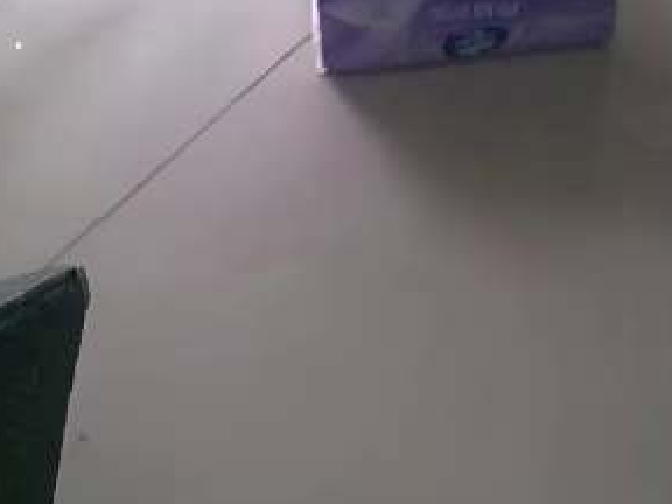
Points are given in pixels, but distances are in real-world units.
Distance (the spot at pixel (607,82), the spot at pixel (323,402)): 15.5 cm
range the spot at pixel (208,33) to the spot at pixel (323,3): 6.2 cm
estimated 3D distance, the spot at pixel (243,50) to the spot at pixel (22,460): 29.0 cm
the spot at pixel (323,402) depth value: 24.2 cm
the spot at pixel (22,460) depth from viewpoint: 7.8 cm
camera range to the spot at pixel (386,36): 32.7 cm
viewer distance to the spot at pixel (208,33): 36.1 cm
